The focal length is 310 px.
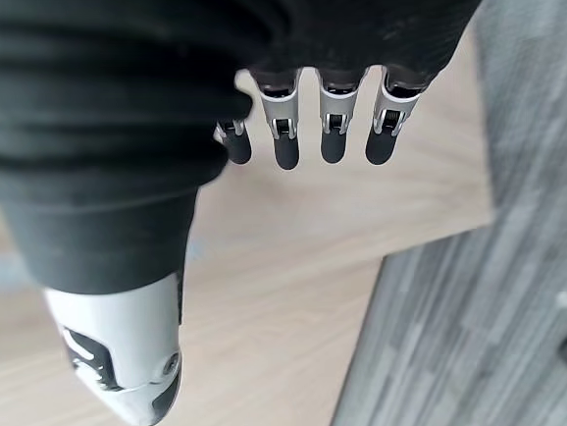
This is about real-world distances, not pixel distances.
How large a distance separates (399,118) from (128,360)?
0.16m

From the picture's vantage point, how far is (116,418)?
1.041ft

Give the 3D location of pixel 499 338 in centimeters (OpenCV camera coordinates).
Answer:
(41.6, 24.1, 59.8)

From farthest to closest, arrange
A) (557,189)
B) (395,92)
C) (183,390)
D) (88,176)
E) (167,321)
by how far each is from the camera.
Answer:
(557,189) → (183,390) → (395,92) → (167,321) → (88,176)

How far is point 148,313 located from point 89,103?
0.04 m

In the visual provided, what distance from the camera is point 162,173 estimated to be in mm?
61

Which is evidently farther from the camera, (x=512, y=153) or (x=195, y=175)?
(x=512, y=153)

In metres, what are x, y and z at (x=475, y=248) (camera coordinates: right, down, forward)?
(0.376, 0.071, 0.619)

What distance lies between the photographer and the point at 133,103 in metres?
0.07

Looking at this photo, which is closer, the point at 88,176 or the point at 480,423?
the point at 88,176

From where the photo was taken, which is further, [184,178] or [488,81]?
[488,81]

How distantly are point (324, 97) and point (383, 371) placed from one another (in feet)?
2.65

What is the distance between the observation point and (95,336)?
0.191 feet

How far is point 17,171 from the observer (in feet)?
0.19

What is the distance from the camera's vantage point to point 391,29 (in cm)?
7.0

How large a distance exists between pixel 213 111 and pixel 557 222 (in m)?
0.66

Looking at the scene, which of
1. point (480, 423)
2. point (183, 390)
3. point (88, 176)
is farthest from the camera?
point (480, 423)

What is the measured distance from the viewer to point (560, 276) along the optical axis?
53.4 cm

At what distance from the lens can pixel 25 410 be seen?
0.814 feet

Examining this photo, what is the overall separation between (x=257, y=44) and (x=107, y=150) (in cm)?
3.5

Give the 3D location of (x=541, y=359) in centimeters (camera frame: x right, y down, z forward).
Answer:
(46.4, 26.4, 55.4)

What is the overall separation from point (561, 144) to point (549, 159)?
27mm

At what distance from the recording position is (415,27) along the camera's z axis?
0.226ft
